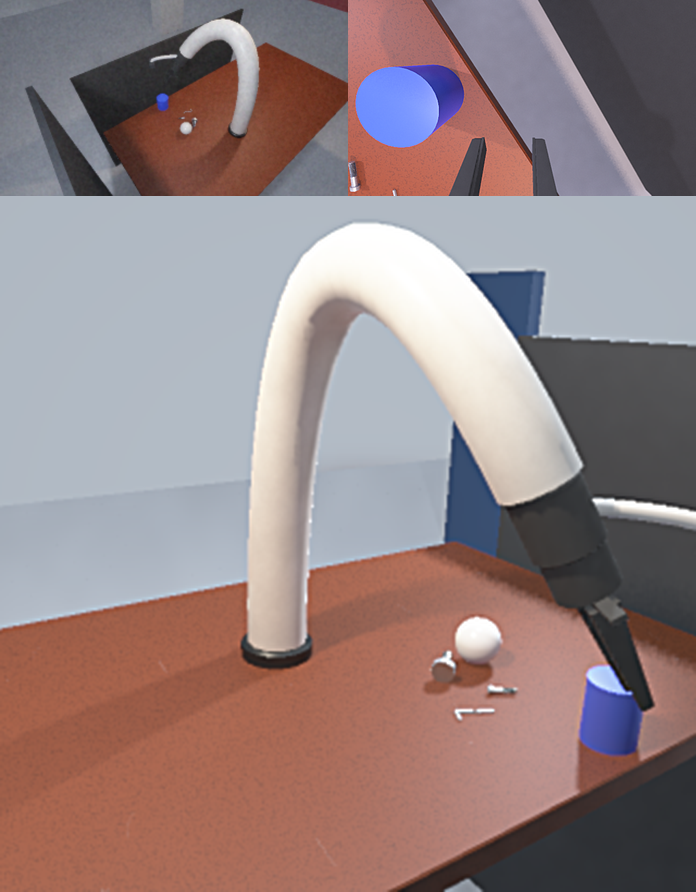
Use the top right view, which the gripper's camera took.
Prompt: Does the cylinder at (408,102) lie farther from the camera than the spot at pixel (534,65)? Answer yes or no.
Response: no

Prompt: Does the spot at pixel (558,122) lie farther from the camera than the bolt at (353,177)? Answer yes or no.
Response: yes

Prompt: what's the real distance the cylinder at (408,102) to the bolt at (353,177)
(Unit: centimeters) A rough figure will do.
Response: 15 centimeters

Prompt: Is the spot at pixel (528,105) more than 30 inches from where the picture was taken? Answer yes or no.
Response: yes

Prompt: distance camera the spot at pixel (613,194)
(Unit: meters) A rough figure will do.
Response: 1.21 meters

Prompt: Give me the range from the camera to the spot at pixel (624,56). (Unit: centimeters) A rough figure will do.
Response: 52 centimeters

